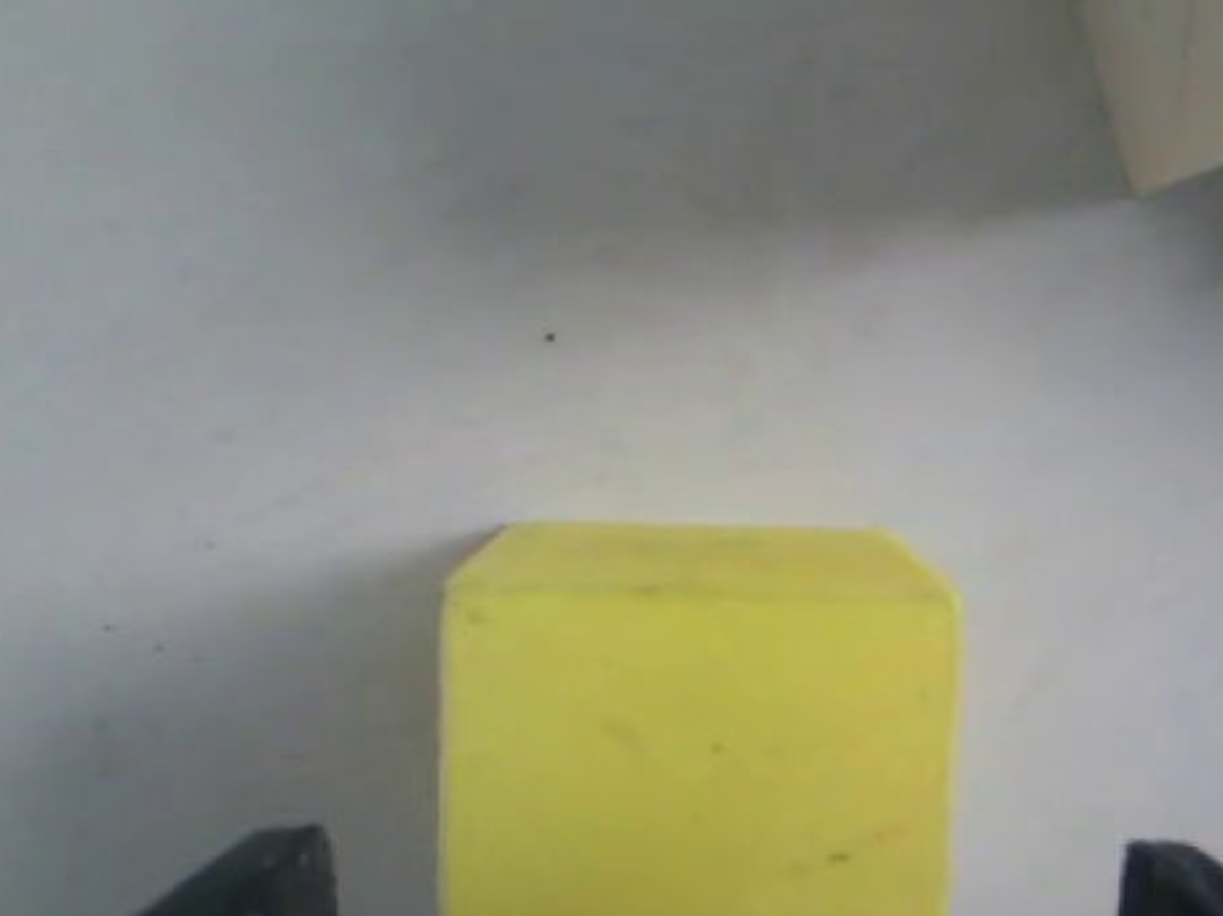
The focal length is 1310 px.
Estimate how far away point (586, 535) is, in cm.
19.2
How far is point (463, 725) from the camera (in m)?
0.139
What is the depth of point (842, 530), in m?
0.211
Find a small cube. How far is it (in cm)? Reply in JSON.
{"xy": [703, 719], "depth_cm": 14.0}
